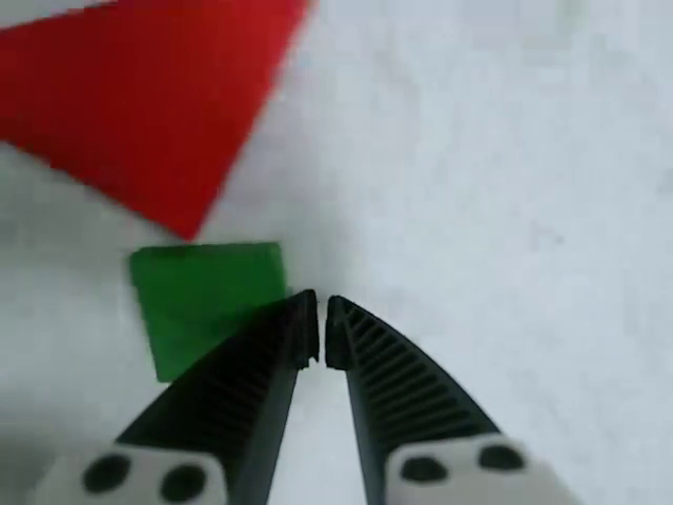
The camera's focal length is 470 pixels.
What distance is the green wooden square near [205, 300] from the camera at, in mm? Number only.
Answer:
116
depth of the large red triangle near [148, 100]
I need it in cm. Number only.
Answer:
10.2
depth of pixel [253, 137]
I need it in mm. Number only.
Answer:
110
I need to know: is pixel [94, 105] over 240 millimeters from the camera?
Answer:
No.
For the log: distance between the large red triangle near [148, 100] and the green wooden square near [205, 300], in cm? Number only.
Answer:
4.7
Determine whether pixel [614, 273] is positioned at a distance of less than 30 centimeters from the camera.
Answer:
Yes.
